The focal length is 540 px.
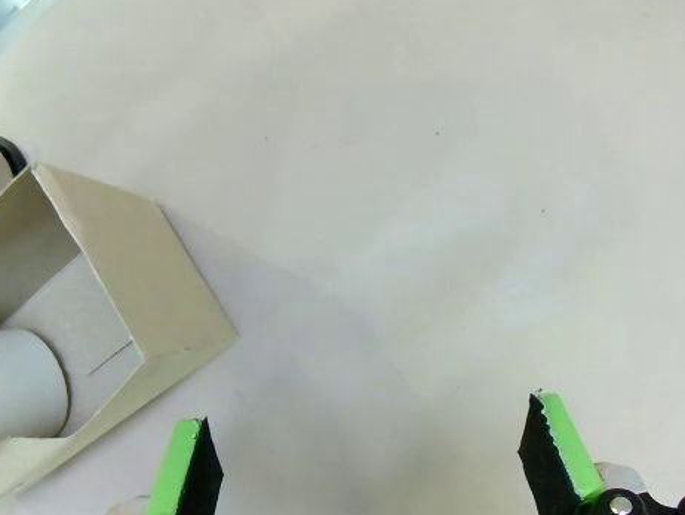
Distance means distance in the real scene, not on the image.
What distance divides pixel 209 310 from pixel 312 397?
60 mm

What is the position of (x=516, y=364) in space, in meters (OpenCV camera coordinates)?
(0.077, 0.046, 0.225)

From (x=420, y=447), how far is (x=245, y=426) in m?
0.08

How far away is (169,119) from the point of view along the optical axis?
10.30 inches

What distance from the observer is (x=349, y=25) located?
0.833ft

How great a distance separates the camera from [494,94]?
0.24 metres

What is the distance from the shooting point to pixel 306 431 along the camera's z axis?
0.769 ft

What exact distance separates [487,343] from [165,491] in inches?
6.33

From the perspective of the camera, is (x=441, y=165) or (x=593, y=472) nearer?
(x=593, y=472)

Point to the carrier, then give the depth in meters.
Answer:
[138,281], 0.182 meters

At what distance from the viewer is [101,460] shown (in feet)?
0.81

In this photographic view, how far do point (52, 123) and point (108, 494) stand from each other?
0.683ft

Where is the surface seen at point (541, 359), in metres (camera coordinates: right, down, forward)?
(0.088, 0.044, 0.224)

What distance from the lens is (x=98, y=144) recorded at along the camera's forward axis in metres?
0.27

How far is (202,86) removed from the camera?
261 mm

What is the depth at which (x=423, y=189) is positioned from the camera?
24.0 cm

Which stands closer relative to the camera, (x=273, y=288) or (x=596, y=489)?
(x=596, y=489)

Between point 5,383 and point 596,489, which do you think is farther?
point 5,383
